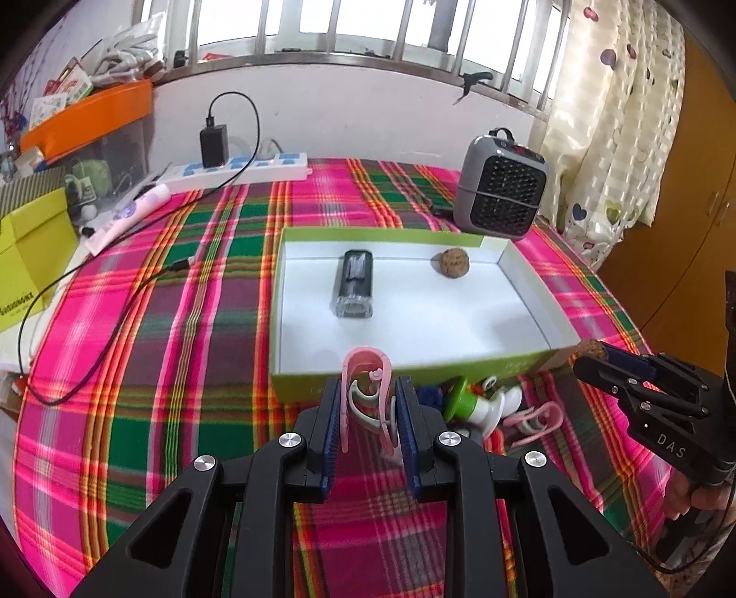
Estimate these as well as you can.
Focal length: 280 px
How far apart, point to point, are the surface at (474,266) and the surface at (219,213)? Round it.
Answer: About 31 cm
Using depth, how far is the surface at (250,144) from the surface at (312,342)? Round it.
Answer: About 50 cm
Note to self: check how much farther the surface at (250,144) is from the camera than the surface at (294,168). Round it.
Answer: About 10 cm
Which of these two is further from the camera: the surface at (312,342), the surface at (474,266)?
Answer: The surface at (474,266)
